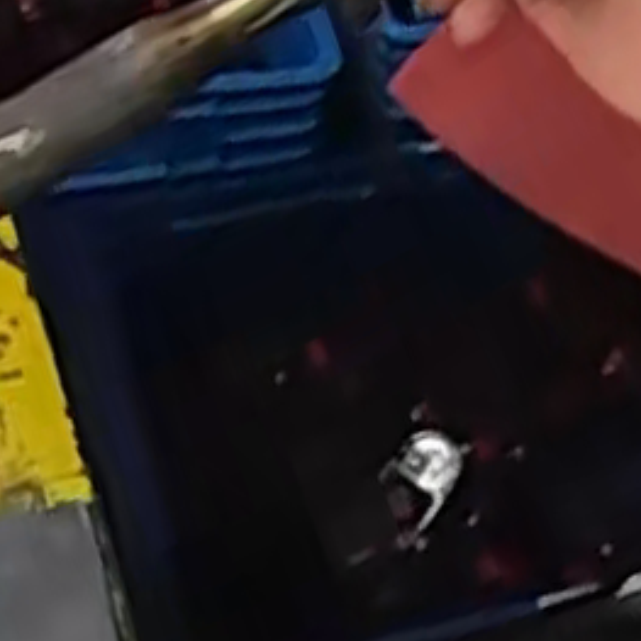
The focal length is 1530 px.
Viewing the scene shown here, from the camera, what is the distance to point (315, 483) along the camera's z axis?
1.115 metres

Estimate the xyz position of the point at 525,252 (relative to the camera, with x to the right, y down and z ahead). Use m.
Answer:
(0.156, -0.052, 1.164)

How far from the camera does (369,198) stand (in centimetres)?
107.3

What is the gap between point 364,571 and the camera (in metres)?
1.114

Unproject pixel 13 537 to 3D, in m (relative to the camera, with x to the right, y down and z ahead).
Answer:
(-0.075, 0.053, 0.380)

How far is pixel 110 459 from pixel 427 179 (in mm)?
299

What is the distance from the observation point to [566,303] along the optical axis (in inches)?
46.34

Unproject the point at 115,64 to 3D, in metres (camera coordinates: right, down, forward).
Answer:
(-0.042, -0.053, 0.313)

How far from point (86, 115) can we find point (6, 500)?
0.120 meters

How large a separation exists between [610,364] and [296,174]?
0.308m

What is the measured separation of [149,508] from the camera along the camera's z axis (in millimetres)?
1022

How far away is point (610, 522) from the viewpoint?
3.706 feet

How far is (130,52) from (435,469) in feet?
2.857

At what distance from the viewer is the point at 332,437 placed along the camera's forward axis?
3.677ft

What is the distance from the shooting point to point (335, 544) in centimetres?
112.6

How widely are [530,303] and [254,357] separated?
9.07 inches

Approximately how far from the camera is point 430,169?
1088 millimetres

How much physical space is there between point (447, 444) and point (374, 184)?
218 millimetres
